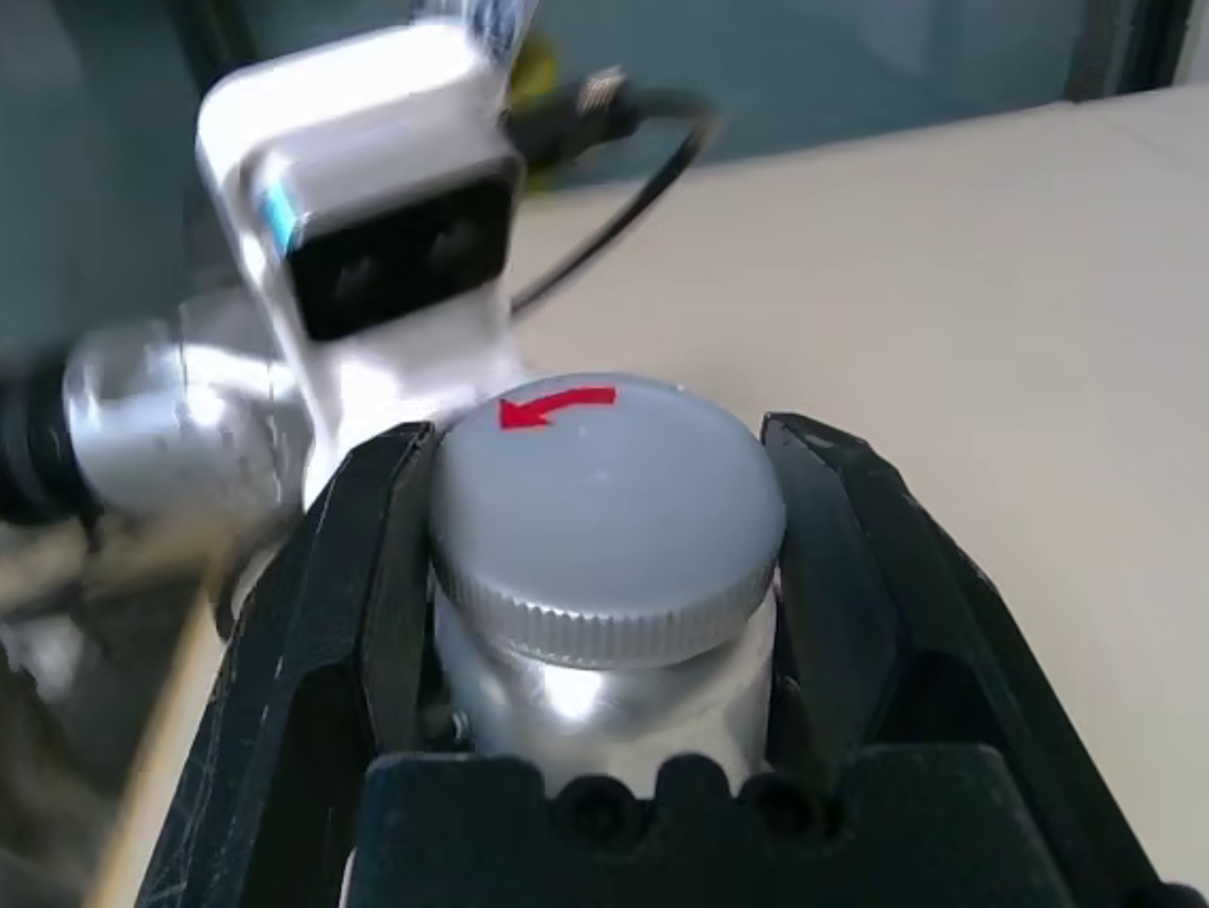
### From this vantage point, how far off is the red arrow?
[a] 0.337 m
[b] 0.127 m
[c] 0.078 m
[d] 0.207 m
[b] 0.127 m

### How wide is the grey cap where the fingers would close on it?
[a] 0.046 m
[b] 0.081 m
[a] 0.046 m

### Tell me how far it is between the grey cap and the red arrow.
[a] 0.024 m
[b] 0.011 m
[a] 0.024 m

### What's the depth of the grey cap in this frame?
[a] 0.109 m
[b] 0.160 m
[a] 0.109 m

